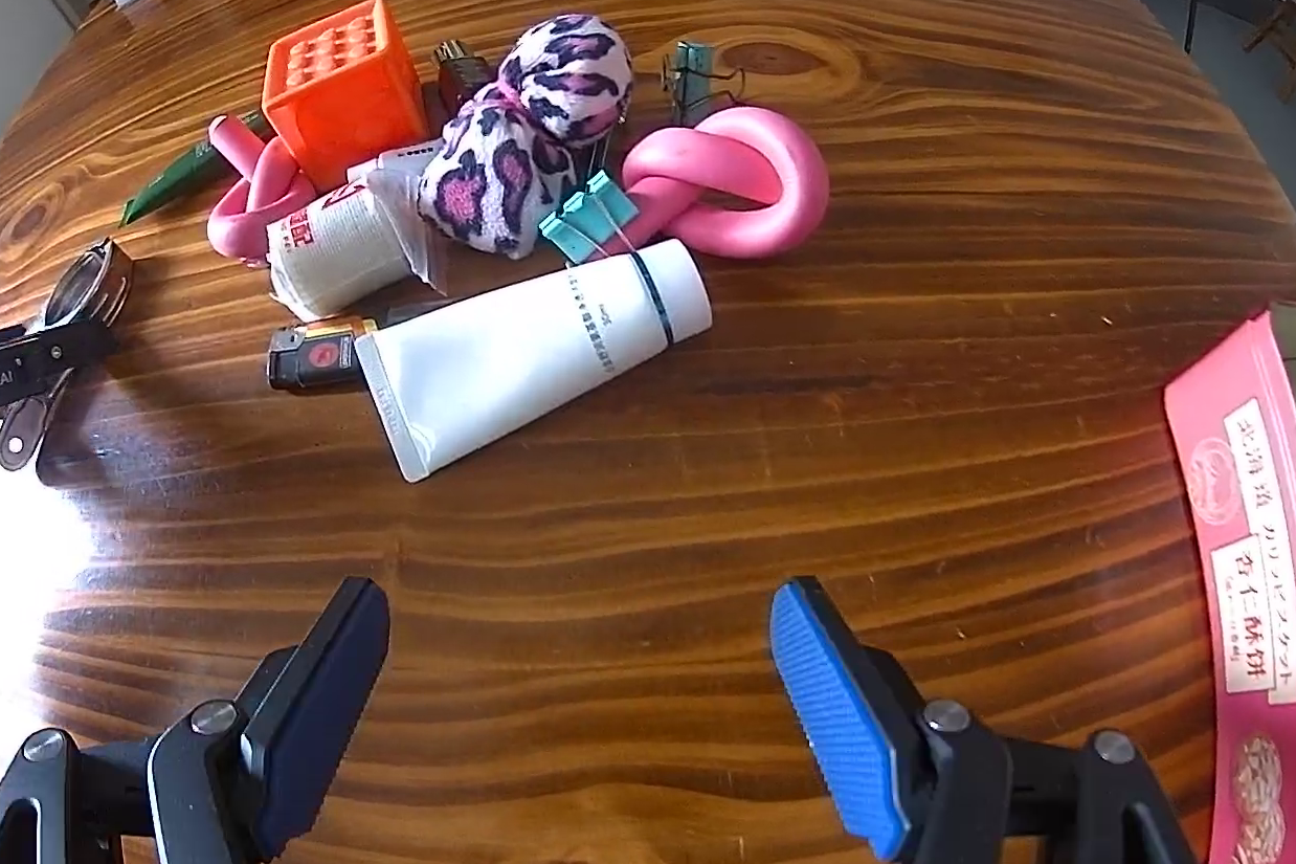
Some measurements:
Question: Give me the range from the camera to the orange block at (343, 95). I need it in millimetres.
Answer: Its depth is about 203 millimetres.

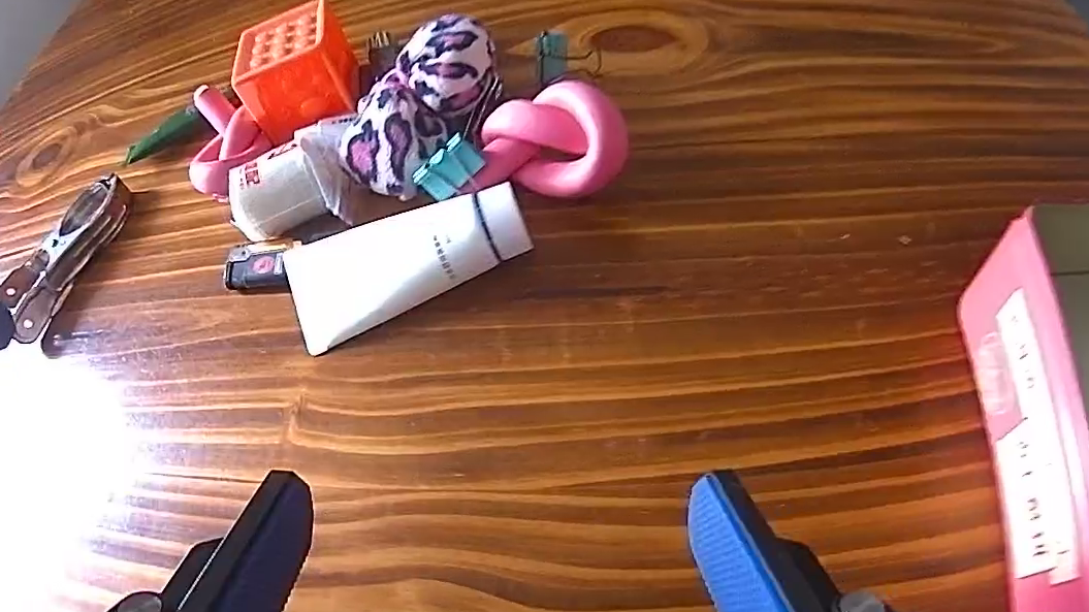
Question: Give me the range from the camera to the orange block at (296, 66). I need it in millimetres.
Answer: Its depth is about 284 millimetres.

